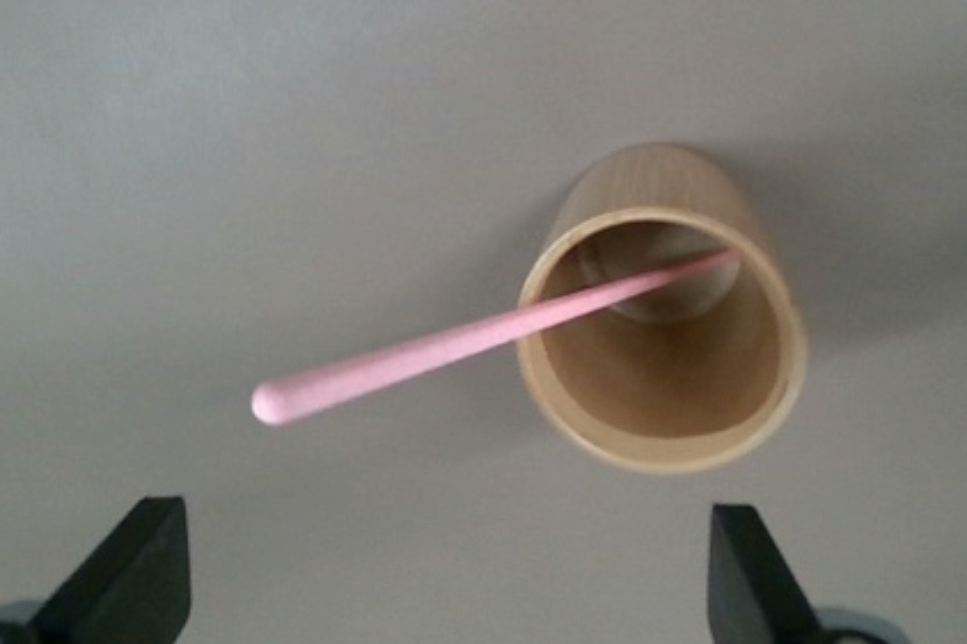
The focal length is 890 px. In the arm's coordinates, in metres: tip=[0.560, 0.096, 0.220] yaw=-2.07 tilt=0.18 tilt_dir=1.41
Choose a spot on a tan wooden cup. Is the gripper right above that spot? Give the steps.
Tan wooden cup: pixel (661, 317)
Where the gripper would land: (535, 343)
Offset right in the image ≈ 0.036 m
Offset up in the image ≈ -0.024 m, after correcting for the viewing angle (in raw pixels, the point is above the landing spot)
Image right, in the arm's axes = (cos(yaw), sin(yaw)) = (cos(-2.07), sin(-2.07)) = (-0.479, -0.878)
Image up, in the arm's axes = (-sin(yaw), cos(yaw)) = (0.878, -0.479)
Move = offset right × image right + offset up × image up = 0.036 × (-0.479, -0.878) + (-0.024) × (0.878, -0.479) = (-0.038, -0.020) m
New position = tip + move = (0.560, 0.096) + (-0.038, -0.020) = (0.522, 0.076) m
Length of the move = √((-0.038)² + (-0.020)²) = 0.043 m
Lined up (within 0.02 m)? 0.043 ≥ 0.02, so no
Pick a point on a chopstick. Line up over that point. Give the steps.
Chopstick: pixel (468, 338)
Where the gripper would land: (535, 343)
Offset right in the image ≈ -0.013 m
Offset up in the image ≈ 0.013 m
Image right, in the arm's axes = (cos(yaw), sin(yaw)) = (cos(-2.07), sin(-2.07)) = (-0.479, -0.878)
Image up, in the arm's axes = (-sin(yaw), cos(yaw)) = (0.878, -0.479)
Move = offset right × image right + offset up × image up = -0.013 × (-0.479, -0.878) + 0.013 × (0.878, -0.479) = (0.018, 0.005) m
New position = tip + move = (0.560, 0.096) + (0.018, 0.005) = (0.578, 0.101) m
Length of the move = √(0.018² + 0.005²) = 0.019 m
Already lined up (within 0.02 m)? 0.019 < 0.02, so yes
